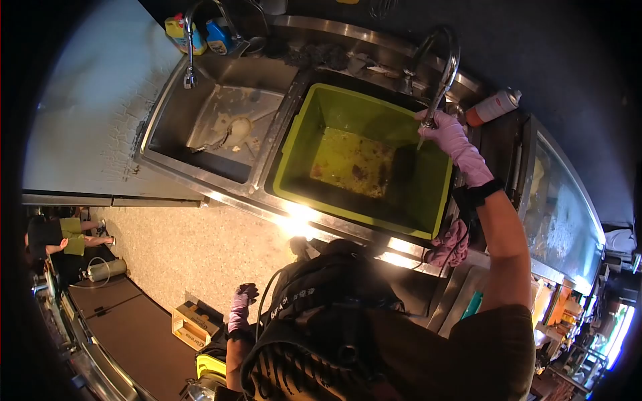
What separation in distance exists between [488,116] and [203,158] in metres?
1.072

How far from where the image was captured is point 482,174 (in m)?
0.283

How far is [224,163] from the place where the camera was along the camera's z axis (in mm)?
752

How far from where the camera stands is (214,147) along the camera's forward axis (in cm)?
74.0

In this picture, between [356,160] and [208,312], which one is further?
[208,312]

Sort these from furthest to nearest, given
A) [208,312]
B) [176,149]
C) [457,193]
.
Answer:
1. [208,312]
2. [176,149]
3. [457,193]

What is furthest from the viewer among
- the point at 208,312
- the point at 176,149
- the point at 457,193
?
the point at 208,312

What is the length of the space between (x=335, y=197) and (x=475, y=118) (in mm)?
566

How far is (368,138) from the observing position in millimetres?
761

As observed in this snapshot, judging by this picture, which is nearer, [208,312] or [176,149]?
[176,149]

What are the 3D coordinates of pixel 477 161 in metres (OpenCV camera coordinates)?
(0.247, -0.078, 0.292)

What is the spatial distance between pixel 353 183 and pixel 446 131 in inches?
17.72

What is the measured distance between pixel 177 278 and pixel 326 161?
1460 millimetres

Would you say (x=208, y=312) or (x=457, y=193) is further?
(x=208, y=312)

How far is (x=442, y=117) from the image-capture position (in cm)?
34.0

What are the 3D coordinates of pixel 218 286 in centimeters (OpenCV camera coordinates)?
(-82.1, 56.2, 119.2)

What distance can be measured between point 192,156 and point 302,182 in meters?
0.531

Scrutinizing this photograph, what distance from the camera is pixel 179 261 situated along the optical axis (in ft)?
3.912

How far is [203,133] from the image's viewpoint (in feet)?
2.398

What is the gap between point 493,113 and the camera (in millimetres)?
427

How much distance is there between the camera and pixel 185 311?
103.3cm

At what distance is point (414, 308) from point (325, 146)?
69.8cm

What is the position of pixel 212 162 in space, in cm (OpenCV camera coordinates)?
(-52.3, -18.2, 74.5)
